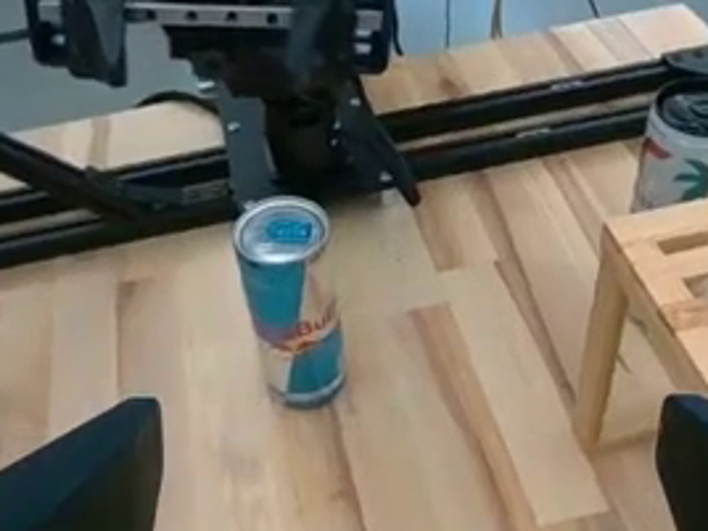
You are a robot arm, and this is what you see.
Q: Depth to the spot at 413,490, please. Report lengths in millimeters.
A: 494 millimeters.
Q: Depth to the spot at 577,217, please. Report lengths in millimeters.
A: 645 millimeters.
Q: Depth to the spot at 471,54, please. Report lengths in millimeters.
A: 816 millimeters.
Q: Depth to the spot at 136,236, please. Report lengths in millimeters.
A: 668 millimeters.
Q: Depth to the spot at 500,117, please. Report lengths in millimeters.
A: 727 millimeters.
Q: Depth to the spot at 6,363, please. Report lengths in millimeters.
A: 590 millimeters.
